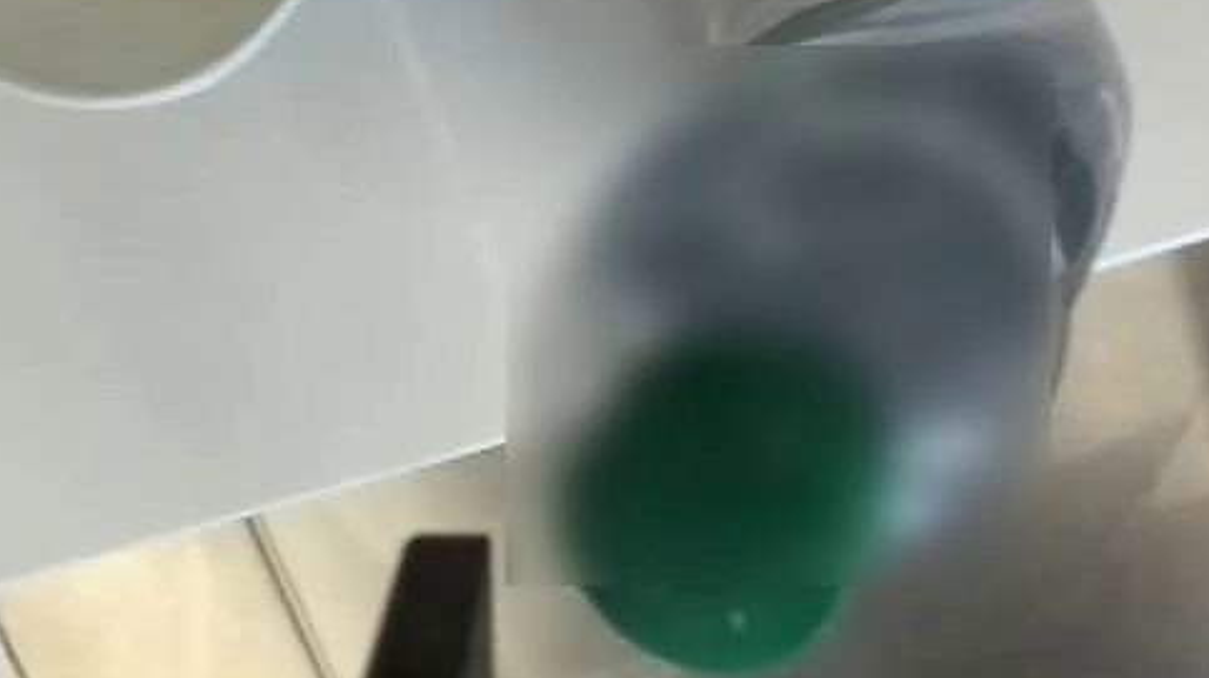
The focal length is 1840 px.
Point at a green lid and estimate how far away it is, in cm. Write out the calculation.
Position in the image: (727, 476)
Endpoints: (621, 634), (843, 363)
Size in pixels = sqrt((843 - 621)**2 + (634 - 363)**2) = 350 px
Real size ~ 3.4 cm
Depth = focal length * real size / size in pixels = 1840 * 3.4 / 350 = 17.9 cm
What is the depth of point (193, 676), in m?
0.632
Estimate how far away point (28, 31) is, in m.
0.301
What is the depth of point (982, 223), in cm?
21.3
